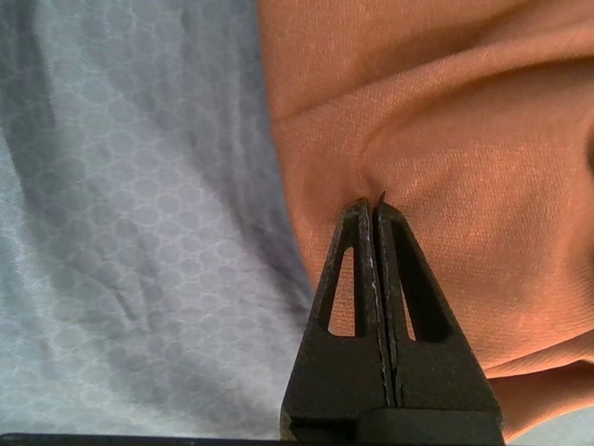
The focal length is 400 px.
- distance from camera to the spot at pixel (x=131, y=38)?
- 12.7 centimetres.
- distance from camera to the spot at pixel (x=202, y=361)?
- 16.1 centimetres.
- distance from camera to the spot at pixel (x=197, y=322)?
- 15.6 centimetres.
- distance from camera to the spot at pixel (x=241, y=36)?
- 13.4 centimetres.
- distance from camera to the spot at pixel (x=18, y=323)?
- 13.8 centimetres.
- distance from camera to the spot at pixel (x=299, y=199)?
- 13.3 centimetres.
